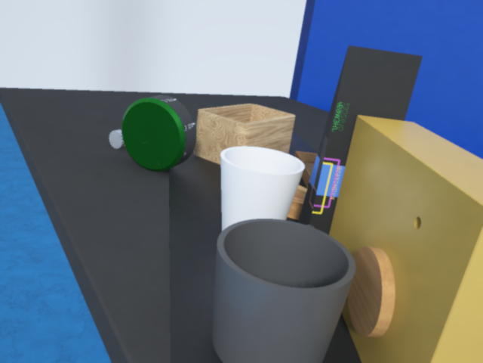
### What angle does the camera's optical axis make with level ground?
~21 deg

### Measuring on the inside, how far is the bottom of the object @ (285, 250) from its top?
~2.3 inches

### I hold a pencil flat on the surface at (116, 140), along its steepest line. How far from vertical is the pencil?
~0 deg

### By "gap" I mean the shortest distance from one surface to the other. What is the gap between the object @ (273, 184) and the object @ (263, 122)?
~5.9 inches

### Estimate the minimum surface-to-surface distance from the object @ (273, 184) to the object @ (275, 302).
~1.4 inches

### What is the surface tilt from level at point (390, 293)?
~57 deg

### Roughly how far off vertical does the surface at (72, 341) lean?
~90 deg

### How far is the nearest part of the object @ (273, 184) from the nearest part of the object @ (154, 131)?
~4.5 inches

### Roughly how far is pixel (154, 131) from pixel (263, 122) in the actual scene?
~5.8 inches

